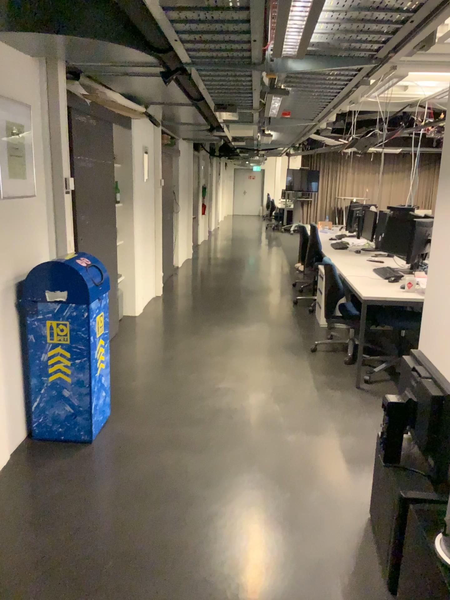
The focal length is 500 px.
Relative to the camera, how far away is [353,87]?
316 centimetres

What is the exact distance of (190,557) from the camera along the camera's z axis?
6.78 ft

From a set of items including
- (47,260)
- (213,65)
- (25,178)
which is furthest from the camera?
(47,260)

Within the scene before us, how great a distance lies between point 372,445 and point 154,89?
316cm

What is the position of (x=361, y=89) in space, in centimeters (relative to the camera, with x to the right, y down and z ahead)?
(89, -132, 324)

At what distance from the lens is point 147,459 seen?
278 cm

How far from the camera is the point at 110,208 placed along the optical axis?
4.40 meters

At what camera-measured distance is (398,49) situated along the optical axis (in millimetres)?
2273

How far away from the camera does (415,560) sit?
159 centimetres

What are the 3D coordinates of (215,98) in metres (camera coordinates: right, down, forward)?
(-0.06, -1.42, 3.63)

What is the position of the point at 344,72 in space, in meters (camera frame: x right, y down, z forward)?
(0.67, -1.22, 2.78)

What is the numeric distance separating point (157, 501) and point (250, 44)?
2151 mm

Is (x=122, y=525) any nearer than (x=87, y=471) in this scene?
Yes

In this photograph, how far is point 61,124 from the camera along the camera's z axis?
315 centimetres

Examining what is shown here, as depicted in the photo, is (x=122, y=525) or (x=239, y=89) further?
(x=239, y=89)

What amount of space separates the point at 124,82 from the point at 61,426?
2.48 meters

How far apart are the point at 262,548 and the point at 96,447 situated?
1.20 meters

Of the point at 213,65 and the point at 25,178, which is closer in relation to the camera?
the point at 213,65

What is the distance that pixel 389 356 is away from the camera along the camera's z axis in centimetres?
422

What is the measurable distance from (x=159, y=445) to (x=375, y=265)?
2777 mm

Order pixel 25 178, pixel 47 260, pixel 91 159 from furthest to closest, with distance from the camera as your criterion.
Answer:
pixel 91 159 → pixel 47 260 → pixel 25 178

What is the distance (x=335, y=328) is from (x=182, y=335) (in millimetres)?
1511

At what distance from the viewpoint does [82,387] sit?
289 centimetres
